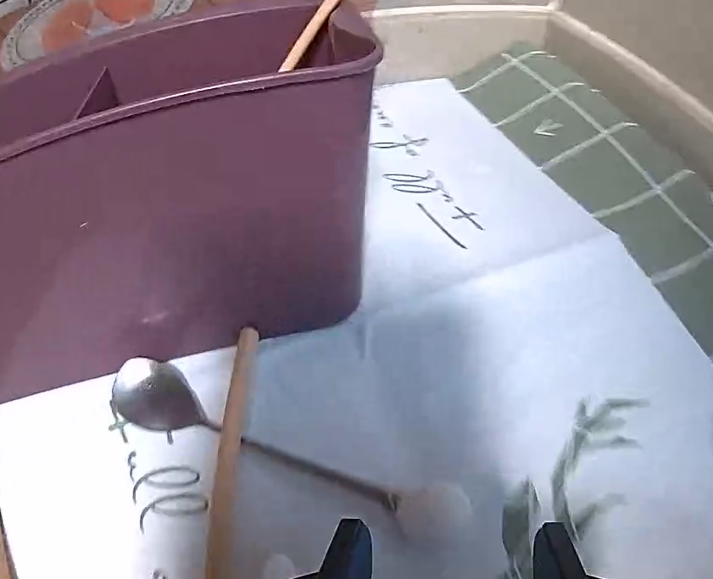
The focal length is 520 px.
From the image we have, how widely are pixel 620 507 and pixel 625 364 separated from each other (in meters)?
0.063

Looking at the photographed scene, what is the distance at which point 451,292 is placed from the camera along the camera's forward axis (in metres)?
0.216

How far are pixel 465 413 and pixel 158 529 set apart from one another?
0.381ft

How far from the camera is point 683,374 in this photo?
0.614 feet

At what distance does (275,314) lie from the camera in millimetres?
193

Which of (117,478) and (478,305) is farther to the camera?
(478,305)

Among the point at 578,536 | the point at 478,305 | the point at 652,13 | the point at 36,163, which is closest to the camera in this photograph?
the point at 36,163

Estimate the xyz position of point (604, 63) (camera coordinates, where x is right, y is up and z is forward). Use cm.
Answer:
(15.7, 16.3, 30.4)

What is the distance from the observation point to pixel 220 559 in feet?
0.480

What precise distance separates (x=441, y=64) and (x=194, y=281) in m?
0.257

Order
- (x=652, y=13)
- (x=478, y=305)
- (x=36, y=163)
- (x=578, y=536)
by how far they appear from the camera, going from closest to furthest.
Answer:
(x=36, y=163) < (x=578, y=536) < (x=478, y=305) < (x=652, y=13)

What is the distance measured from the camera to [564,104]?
0.299 m

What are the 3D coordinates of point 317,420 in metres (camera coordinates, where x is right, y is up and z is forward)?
(-0.014, -0.045, 0.179)

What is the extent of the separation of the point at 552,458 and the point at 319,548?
0.284 feet

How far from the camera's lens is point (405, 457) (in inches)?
6.65

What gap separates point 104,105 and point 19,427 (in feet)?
0.426

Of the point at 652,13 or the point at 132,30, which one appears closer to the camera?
the point at 132,30

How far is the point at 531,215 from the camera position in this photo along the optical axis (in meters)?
0.251

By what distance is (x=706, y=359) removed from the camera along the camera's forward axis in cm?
19.1

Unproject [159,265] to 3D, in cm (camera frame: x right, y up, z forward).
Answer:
(-6.4, 1.0, 16.3)

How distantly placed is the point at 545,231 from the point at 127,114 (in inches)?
7.64

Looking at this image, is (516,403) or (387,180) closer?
(516,403)

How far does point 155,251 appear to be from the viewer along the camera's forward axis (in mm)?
158
